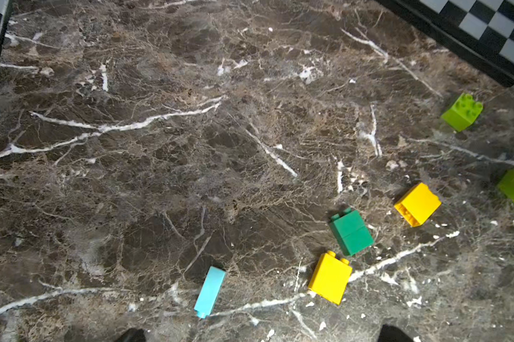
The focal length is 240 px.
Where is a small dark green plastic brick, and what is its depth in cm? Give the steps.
Location: (349, 228)
Edges: (336, 238), (365, 223)
Span in pixels = sqrt((365 - 336)^2 + (238 - 223)^2) = 33 px
True span: about 3.6 cm
Depth = focal length * true span / span in pixels = 240 * 3.6 / 33 = 26.2 cm
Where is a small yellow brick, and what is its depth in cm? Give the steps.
Location: (332, 272)
Edges: (315, 269), (347, 283)
Span in pixels = sqrt((347 - 315)^2 + (283 - 269)^2) = 35 px
True span: about 3.6 cm
Depth = focal length * true span / span in pixels = 240 * 3.6 / 35 = 24.7 cm
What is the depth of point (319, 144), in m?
0.306
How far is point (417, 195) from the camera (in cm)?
28.0
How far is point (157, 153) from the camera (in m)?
0.288
